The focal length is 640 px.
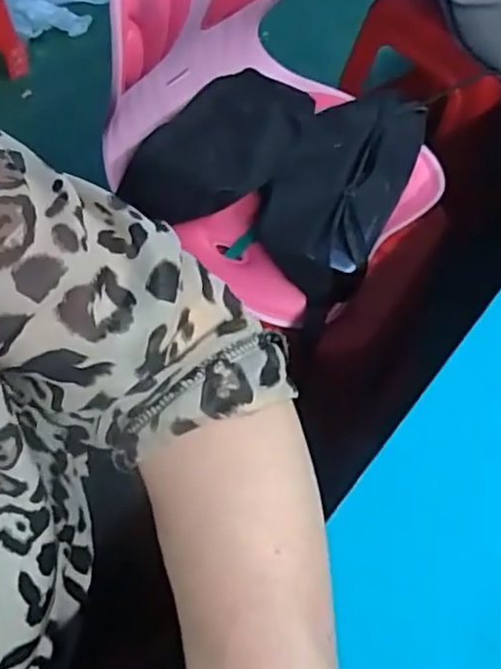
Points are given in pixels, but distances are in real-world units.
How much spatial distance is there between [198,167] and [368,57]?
2.121 ft

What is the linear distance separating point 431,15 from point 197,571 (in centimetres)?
104.9

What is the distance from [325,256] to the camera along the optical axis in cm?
63.7

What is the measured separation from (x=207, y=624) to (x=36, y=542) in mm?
91

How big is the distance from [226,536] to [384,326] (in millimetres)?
449

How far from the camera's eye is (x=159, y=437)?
0.910 feet

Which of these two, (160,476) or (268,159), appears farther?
(268,159)

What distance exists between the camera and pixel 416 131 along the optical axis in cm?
73.7

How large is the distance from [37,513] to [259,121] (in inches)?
19.45

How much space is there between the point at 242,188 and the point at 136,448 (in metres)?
0.421

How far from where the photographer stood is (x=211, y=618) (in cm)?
25.2

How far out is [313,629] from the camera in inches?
9.69

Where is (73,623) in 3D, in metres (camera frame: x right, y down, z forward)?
(-0.119, 0.187, 0.440)

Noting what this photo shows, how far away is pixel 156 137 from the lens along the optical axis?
2.125 ft

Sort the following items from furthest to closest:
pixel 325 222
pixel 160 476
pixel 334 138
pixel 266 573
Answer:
pixel 334 138, pixel 325 222, pixel 160 476, pixel 266 573

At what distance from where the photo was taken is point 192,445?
27.3cm

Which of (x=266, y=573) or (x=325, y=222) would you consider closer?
(x=266, y=573)

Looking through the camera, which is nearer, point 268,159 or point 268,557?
point 268,557

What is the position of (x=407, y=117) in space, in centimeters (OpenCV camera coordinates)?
(17.1, -24.5, 72.2)

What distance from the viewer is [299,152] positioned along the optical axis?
666 mm

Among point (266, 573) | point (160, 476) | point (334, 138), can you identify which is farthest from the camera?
point (334, 138)

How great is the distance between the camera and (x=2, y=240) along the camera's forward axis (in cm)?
22.0

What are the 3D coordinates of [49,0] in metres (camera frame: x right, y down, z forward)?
(-0.570, -0.957, 1.661)
